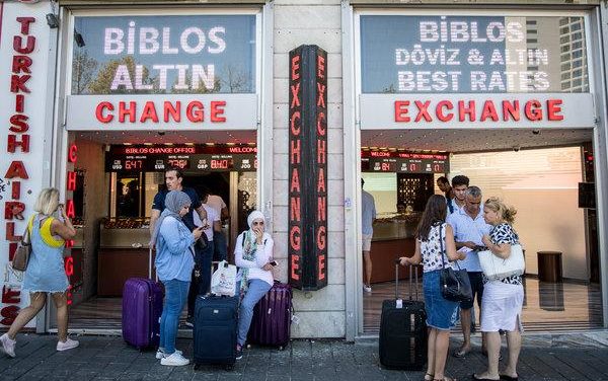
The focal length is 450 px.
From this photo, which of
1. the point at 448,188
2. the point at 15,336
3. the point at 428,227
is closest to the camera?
the point at 428,227

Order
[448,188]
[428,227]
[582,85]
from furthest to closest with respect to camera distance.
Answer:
[448,188], [582,85], [428,227]

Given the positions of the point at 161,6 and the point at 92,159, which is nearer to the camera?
the point at 161,6

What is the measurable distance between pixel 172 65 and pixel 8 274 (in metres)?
3.22

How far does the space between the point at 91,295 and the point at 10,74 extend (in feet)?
11.8

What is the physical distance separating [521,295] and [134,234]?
5.81 metres

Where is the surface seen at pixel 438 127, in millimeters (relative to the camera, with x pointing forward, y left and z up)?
(5578, -1671, 788)

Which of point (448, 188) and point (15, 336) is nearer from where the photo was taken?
point (15, 336)

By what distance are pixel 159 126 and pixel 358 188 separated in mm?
2558

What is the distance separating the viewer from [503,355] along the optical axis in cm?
477

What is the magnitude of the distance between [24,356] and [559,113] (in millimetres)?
6700

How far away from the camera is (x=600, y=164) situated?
18.3 feet

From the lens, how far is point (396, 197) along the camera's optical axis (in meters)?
9.97

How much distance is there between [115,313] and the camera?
20.5ft

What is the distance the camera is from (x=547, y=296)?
736 centimetres

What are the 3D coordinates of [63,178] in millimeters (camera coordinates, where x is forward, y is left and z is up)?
(5562, 2987, 145)

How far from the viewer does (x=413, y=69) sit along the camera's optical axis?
228 inches

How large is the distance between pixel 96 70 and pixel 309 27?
2.79 metres

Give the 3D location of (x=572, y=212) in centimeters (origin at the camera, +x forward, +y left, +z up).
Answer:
(887, -530, -43)

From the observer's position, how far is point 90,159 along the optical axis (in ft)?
24.3

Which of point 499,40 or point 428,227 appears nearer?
point 428,227

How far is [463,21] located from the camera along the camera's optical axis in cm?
589

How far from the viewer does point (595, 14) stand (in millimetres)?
5820
